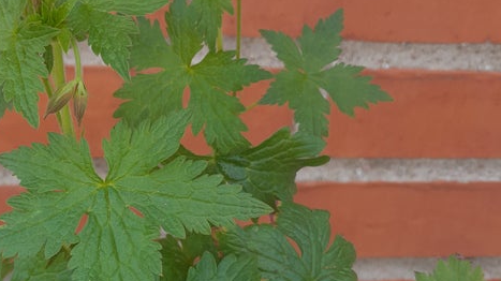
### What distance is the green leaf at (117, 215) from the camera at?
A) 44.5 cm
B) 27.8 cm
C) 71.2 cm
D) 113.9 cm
A

